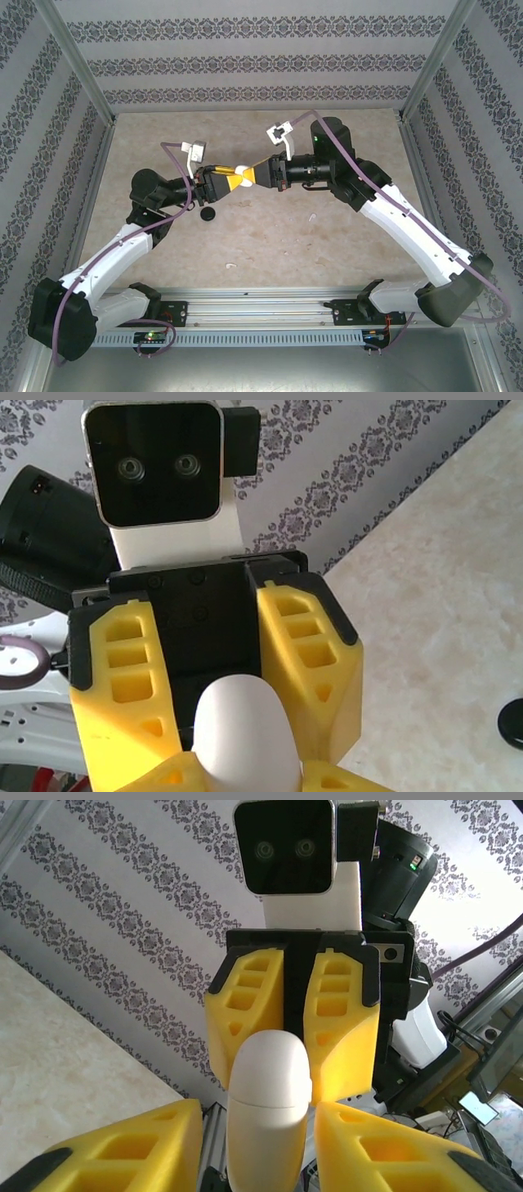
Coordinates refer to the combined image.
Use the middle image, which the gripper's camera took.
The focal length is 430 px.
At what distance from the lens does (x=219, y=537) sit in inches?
7.01

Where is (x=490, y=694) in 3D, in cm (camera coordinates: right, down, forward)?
(23.4, 10.1, 43.6)

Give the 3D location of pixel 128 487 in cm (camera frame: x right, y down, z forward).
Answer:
(-4.4, -3.5, 14.2)

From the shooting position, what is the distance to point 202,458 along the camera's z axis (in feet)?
0.473

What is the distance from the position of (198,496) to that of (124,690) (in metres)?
0.073

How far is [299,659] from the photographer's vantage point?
0.409 ft

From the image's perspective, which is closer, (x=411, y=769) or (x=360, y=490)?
(x=411, y=769)

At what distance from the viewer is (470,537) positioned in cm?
57.3

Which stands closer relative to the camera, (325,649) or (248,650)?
(325,649)

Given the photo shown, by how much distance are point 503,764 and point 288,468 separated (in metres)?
0.503

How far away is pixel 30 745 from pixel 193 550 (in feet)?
1.104

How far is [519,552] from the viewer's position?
0.512 meters

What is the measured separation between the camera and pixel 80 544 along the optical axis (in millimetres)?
229

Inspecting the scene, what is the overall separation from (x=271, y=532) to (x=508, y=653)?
0.413 m

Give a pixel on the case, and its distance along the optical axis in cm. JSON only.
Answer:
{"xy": [244, 776], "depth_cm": 7.6}

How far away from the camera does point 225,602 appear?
0.170m

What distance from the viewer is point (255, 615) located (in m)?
0.158

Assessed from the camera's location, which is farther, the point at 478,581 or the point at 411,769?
the point at 478,581
